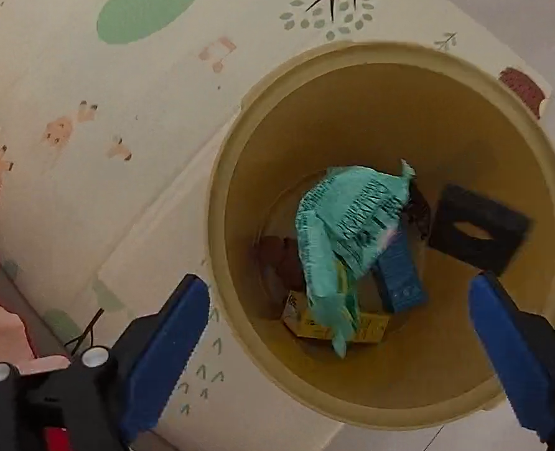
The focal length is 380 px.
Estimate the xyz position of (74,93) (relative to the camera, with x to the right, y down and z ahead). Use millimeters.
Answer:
(-339, -199, 536)

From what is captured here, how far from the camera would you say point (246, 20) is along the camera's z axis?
56.4 cm

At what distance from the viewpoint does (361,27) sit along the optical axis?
56.9 cm

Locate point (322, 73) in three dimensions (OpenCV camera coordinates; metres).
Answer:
(0.031, -0.111, 0.265)

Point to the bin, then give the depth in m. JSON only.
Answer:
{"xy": [543, 161], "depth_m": 0.257}

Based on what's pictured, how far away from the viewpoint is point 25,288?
48.4 cm

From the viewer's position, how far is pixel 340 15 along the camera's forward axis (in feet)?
1.88

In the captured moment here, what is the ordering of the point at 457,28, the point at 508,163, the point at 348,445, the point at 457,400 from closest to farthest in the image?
the point at 457,400 < the point at 508,163 < the point at 348,445 < the point at 457,28

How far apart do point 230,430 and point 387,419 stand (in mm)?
317

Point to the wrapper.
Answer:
(347, 223)

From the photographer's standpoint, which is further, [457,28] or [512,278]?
[457,28]

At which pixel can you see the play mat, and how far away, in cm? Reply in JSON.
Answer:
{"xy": [45, 61], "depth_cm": 54.5}

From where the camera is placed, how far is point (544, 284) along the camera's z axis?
0.25 metres

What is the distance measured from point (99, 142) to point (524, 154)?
0.55 meters

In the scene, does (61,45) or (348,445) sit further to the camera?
(61,45)

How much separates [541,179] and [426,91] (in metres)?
0.13

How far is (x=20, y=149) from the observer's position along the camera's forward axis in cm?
51.8

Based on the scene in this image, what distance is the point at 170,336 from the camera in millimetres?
100

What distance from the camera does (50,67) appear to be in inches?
21.39

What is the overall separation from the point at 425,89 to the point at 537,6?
0.67m
